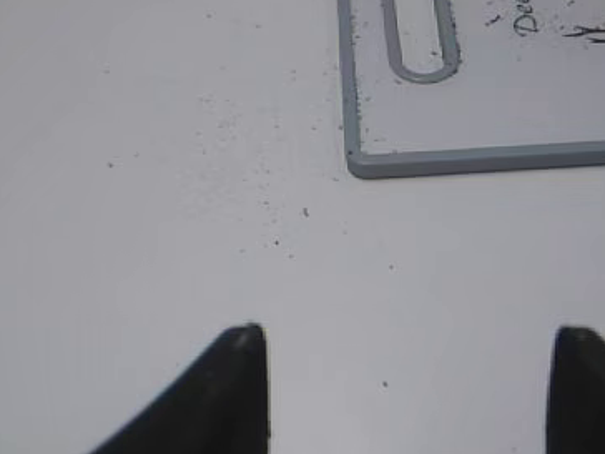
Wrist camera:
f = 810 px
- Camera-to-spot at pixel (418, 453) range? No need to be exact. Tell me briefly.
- Estimated at 34cm.
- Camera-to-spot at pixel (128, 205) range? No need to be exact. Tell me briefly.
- Estimated at 43cm.
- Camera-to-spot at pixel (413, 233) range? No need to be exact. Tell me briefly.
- Estimated at 40cm.
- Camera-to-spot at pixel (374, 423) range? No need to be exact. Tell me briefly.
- Estimated at 35cm.
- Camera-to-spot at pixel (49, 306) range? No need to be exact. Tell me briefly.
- Estimated at 40cm.
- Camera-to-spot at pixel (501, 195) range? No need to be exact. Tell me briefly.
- Estimated at 40cm.
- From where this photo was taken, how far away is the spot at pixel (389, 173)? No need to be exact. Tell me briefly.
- The depth is 42cm.
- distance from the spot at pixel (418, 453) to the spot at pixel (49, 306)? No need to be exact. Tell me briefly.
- Best guess: 18cm.
